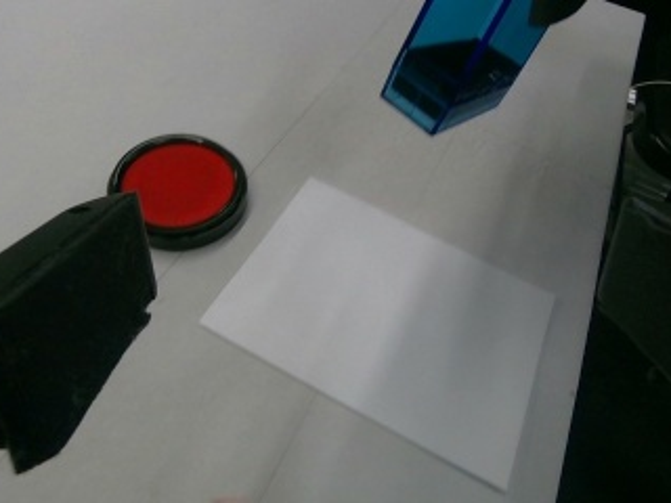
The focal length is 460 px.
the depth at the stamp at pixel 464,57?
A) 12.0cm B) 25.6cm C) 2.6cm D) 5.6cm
A
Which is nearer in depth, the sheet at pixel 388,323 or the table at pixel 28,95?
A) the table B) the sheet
B
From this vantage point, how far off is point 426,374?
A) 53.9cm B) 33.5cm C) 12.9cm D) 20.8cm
D
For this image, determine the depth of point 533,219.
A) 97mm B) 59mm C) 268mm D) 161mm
C
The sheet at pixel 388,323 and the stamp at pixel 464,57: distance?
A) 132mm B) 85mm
A
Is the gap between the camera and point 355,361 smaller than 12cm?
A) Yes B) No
B
